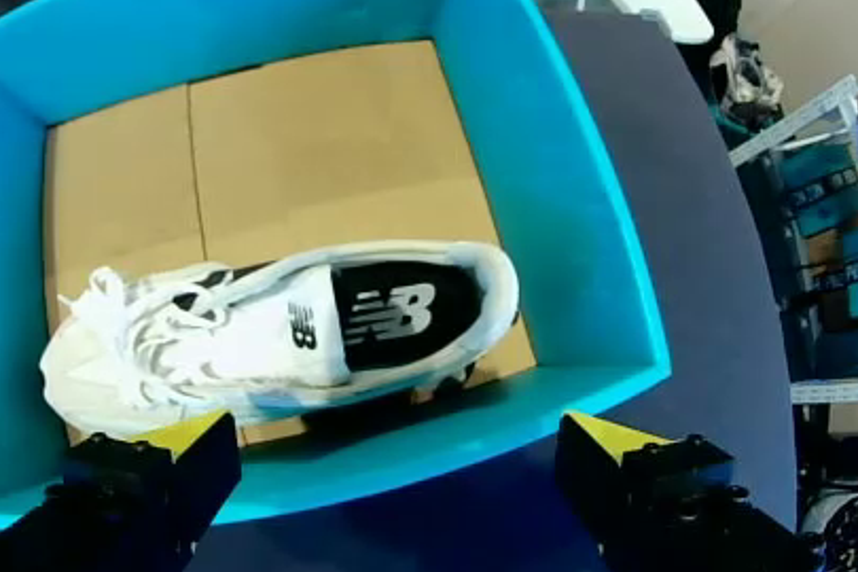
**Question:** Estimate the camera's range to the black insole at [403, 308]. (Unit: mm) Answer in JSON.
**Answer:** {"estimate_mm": 258}

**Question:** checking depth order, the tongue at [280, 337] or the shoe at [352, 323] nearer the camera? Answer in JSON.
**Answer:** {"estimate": "tongue"}

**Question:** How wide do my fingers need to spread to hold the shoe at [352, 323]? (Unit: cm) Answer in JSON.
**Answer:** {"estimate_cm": 7.0}

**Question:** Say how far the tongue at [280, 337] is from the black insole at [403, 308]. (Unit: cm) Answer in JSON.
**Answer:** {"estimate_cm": 8.8}

